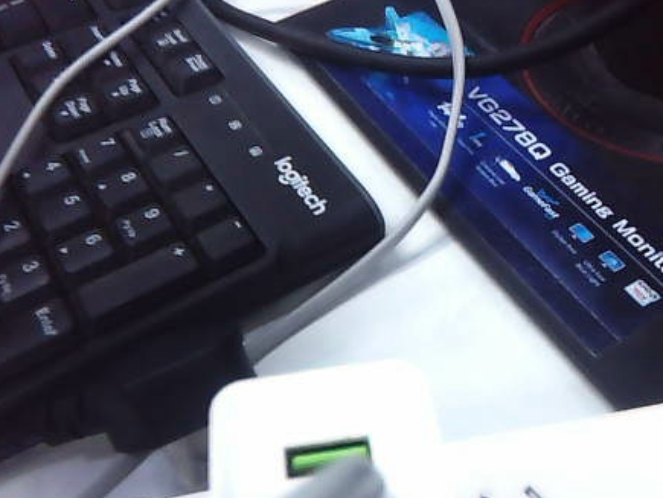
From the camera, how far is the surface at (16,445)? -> 7.8 inches
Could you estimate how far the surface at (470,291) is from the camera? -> 9.2 inches
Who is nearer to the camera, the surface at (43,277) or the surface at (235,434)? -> The surface at (235,434)
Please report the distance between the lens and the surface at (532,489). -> 6.3 inches
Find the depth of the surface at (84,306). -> 8.2 inches
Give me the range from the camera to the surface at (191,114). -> 10.3 inches
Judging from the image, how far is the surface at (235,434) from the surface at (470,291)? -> 5.8 inches
